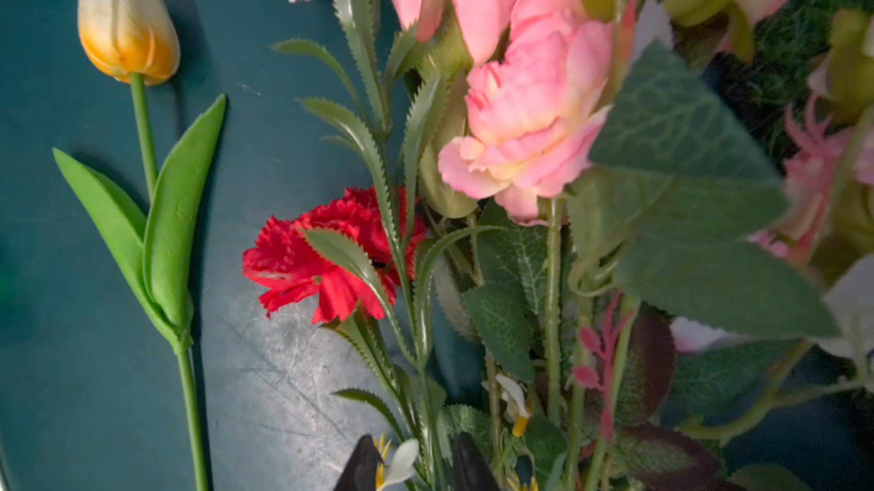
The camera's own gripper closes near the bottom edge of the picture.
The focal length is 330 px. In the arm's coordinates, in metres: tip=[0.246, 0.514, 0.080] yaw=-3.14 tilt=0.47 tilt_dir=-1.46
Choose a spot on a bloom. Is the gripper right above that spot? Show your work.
Bloom: at (127, 36)
Spot straight below the gripper: (413, 413)
Error right in the image ≈ -0.120 m
Error up in the image ≈ 0.143 m
Image right, in the arm's axes = (cos(yaw), sin(yaw)) = (cos(-3.14), sin(-3.14)) = (-1.000, -0.002)
Image up, in the arm's axes = (-sin(yaw), cos(yaw)) = (0.002, -1.000)
Move = error right × image right + error up × image up = -0.120 × (-1.000, -0.002) + 0.143 × (0.002, -1.000) = (0.120, -0.143) m
New position = tip + move = (0.246, 0.514) + (0.120, -0.143) = (0.366, 0.371) m
Length of the move = √(0.120² + (-0.143)²) = 0.187 m
Lined up (within 0.02 m)? 0.187 ≥ 0.02, so no
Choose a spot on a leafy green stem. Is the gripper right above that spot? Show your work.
Leafy green stem: at (137, 86)
Spot straight below the gripper: (413, 413)
Error right in the image ≈ -0.124 m
Error up in the image ≈ 0.128 m
Image right, in the arm's axes = (cos(yaw), sin(yaw)) = (cos(-3.14), sin(-3.14)) = (-1.000, -0.002)
Image up, in the arm's axes = (-sin(yaw), cos(yaw)) = (0.002, -1.000)
Move = error right × image right + error up × image up = -0.124 × (-1.000, -0.002) + 0.128 × (0.002, -1.000) = (0.124, -0.128) m
New position = tip + move = (0.246, 0.514) + (0.124, -0.128) = (0.370, 0.386) m
Length of the move = √(0.124² + (-0.128)²) = 0.178 m
Lined up (within 0.02 m)? 0.178 ≥ 0.02, so no
